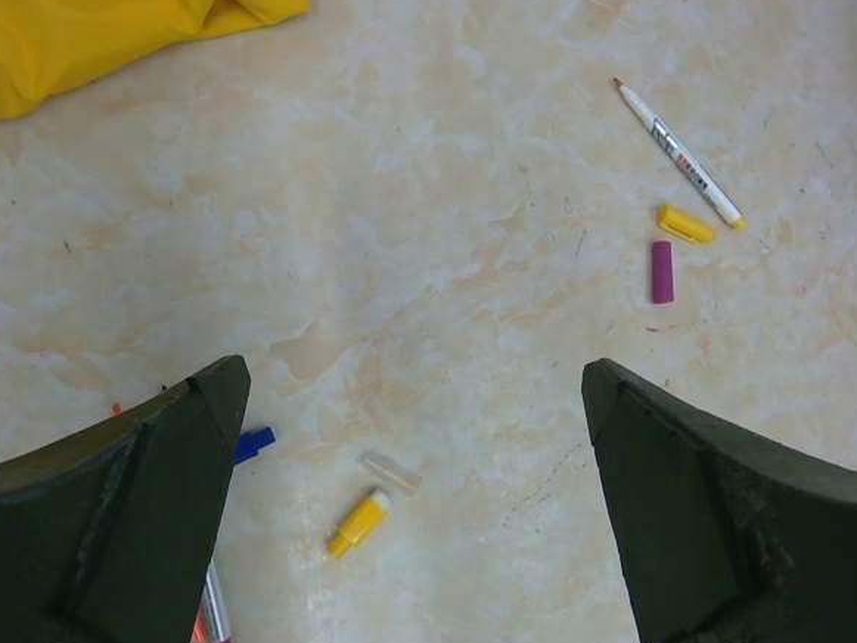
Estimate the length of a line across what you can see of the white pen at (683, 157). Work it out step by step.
Real span ≈ 13.5 cm
Opposite edges: (616, 79), (742, 227)
Apparent span = √((742 − 616)² + (227 − 79)²) = 194 px
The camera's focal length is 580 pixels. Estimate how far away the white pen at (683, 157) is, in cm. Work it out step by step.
Depth = focal length × real span ÷ apparent span = 580 × 13.5 ÷ 194 = 40.4 cm
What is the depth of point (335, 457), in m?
0.313
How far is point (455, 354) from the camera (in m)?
0.338
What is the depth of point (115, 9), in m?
0.280
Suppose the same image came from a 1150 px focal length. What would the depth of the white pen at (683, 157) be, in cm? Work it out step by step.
Depth = focal length × real span ÷ apparent span = 1150 × 13.5 ÷ 194 = 80.0 cm
